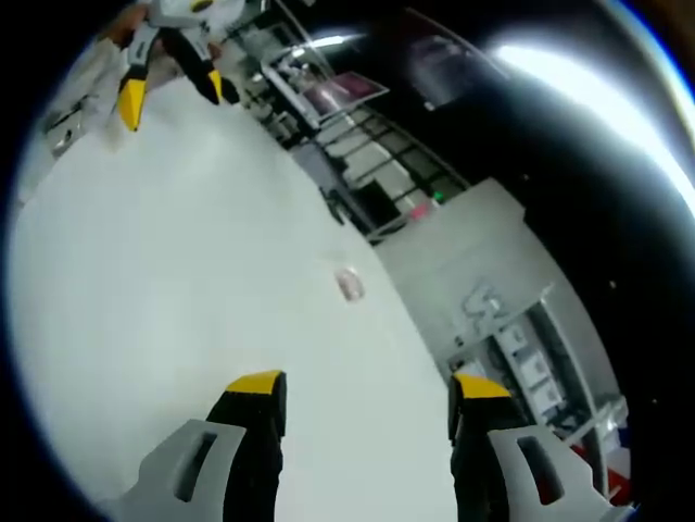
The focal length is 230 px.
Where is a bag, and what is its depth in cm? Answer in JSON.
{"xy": [348, 284], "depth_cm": 44.3}
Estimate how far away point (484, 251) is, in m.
2.588
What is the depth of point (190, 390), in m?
0.093
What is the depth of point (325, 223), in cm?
61.0
